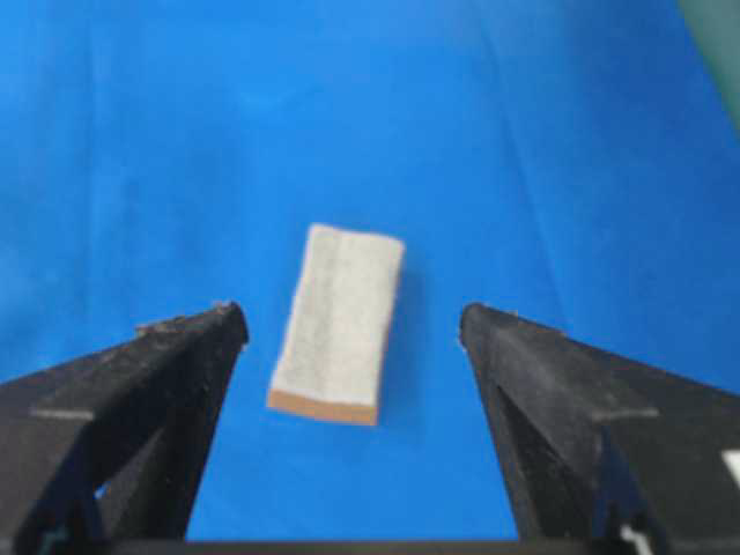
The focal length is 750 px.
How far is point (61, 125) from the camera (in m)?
0.510
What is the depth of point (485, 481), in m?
0.397
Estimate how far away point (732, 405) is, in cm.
8.6
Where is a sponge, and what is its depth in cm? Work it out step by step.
Pixel: (338, 320)
Edge pixels: (321, 419), (351, 230)
Size in pixels = sqrt((351 - 321)^2 + (419 - 230)^2) = 191 px
True size ≈ 11.2 cm
Distance = focal length * true size / size in pixels = 750 * 11.2 / 191 = 44.0 cm
